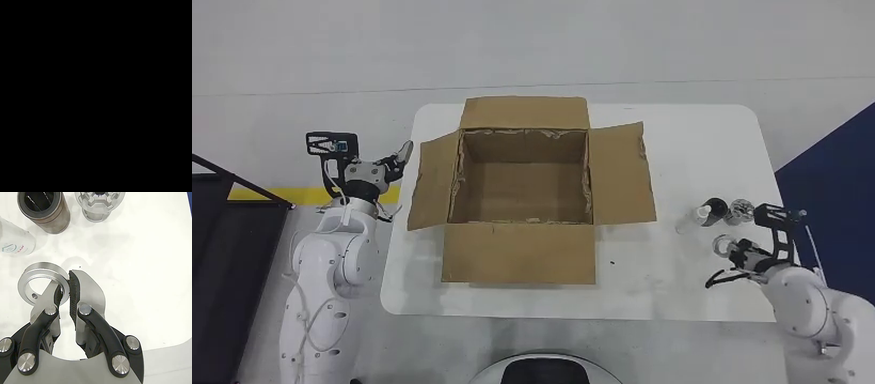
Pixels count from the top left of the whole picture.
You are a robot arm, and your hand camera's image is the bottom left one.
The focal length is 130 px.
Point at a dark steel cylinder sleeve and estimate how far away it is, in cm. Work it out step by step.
Location: (47, 209)
Edge pixels: (22, 212), (64, 197)
Size in pixels = √((64 - 22)² + (212 - 197)²) = 45 px
Real size ≈ 4.9 cm
Depth = focal length × real size / size in pixels = 130 × 4.9 / 45 = 14.2 cm
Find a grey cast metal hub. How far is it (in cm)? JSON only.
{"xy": [99, 194], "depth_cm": 14.7}
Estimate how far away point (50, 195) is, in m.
0.16
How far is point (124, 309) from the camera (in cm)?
20.9
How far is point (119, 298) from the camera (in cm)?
20.9
